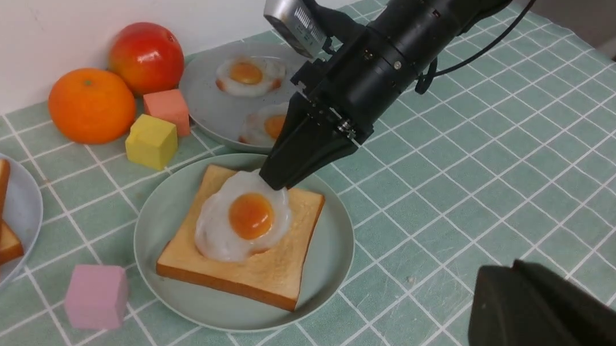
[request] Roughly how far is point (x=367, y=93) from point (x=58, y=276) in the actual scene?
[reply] approximately 28.7 centimeters
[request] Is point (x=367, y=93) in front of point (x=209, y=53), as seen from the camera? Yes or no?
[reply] yes
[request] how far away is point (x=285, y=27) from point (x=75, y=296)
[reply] approximately 25.4 centimeters
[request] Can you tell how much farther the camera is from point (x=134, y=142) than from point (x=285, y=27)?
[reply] approximately 9.2 centimeters
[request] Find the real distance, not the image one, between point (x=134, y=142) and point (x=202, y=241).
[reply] approximately 14.3 centimeters
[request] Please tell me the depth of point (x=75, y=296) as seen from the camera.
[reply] approximately 37.3 centimeters
